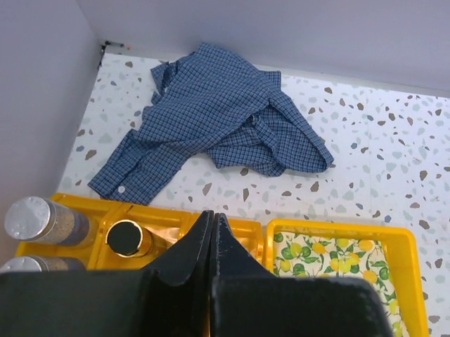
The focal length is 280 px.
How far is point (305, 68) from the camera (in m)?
0.620
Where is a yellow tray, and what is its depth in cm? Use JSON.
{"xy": [397, 240], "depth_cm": 46.1}
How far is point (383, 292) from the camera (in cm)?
44.0
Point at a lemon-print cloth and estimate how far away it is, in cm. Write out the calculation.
Location: (302, 255)
Endpoints: (278, 233), (395, 293)
Apparent span = sqrt((395 - 278)^2 + (293 - 233)^2) = 131 px
True span ≈ 20.9 cm
Distance = focal length * true span / apparent span = 280 * 20.9 / 131 = 44.7 cm
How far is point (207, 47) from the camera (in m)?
0.590
